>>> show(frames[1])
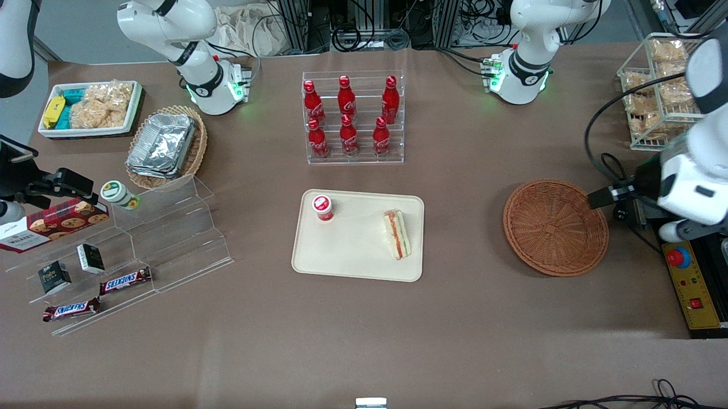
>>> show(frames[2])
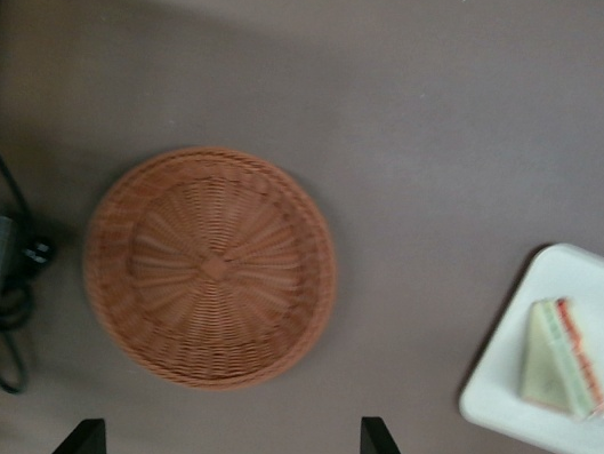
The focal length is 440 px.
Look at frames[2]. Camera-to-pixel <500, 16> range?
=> 51.9 centimeters.
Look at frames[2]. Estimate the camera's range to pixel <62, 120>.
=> 53.3 centimeters.
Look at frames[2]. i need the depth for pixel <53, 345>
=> 58.2 centimeters.
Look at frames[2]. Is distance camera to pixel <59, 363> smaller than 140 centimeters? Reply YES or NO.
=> YES.
